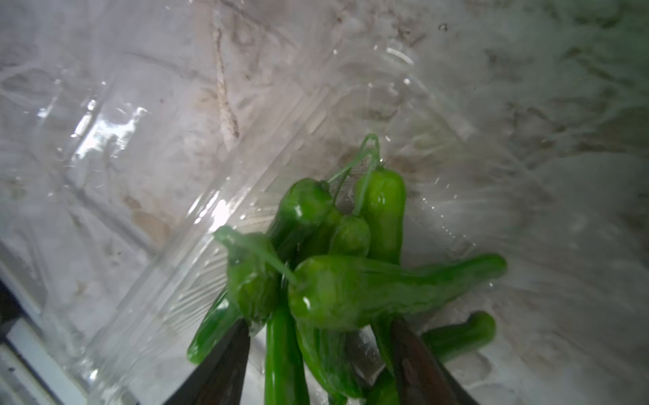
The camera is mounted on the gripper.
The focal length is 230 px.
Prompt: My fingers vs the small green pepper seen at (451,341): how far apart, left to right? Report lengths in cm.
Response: 6.3 to the right

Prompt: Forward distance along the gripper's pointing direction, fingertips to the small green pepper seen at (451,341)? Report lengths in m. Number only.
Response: 0.008

